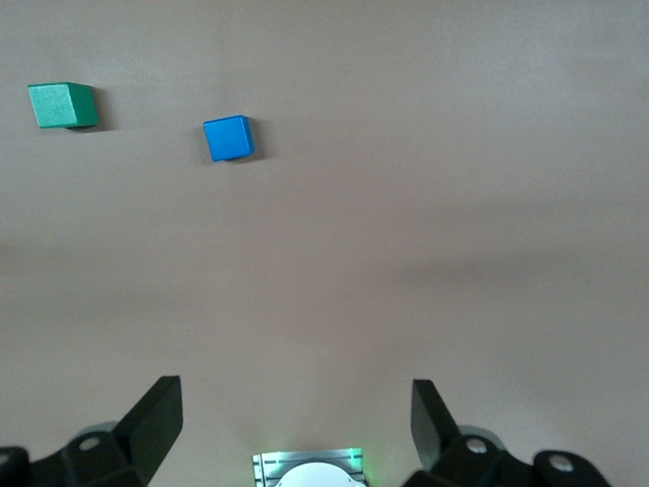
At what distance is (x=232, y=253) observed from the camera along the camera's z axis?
0.580 m

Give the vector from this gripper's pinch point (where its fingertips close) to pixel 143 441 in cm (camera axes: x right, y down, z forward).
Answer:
(-4.5, 0.0, -4.6)

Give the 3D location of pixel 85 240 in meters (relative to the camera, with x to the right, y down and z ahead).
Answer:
(-0.351, -0.006, 0.567)

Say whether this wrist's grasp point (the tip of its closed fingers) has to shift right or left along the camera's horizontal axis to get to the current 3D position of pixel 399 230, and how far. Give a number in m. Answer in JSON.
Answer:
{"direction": "right", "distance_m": 0.117}

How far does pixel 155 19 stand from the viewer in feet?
1.605

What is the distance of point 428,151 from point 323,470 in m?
0.556

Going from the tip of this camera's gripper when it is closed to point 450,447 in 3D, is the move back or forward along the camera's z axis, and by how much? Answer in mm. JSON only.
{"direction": "back", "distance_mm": 58}

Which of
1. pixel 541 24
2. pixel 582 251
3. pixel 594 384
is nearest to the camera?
pixel 541 24

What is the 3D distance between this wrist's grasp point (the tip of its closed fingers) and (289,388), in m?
0.520

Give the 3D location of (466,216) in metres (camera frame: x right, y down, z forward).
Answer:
(0.206, -0.042, 0.577)

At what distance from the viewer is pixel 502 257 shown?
59.7cm

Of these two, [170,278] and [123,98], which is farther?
[170,278]

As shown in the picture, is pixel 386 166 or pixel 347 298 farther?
pixel 347 298

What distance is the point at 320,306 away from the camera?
610 millimetres

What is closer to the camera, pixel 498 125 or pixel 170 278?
pixel 498 125

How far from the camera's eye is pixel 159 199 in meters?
0.553

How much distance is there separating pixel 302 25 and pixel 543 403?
71.2 centimetres

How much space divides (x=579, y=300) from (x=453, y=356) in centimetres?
21.8

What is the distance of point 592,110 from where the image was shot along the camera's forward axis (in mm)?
540

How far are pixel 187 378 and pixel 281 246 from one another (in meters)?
0.277

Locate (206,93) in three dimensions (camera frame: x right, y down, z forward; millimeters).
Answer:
(-160, -200, 516)

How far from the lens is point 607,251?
0.600 metres

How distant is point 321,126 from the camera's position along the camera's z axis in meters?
0.534

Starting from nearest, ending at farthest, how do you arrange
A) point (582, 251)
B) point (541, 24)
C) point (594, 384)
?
point (541, 24), point (582, 251), point (594, 384)

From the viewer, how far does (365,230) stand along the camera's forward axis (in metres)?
0.578

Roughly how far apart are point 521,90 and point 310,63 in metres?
0.288

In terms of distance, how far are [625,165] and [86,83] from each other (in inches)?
29.68
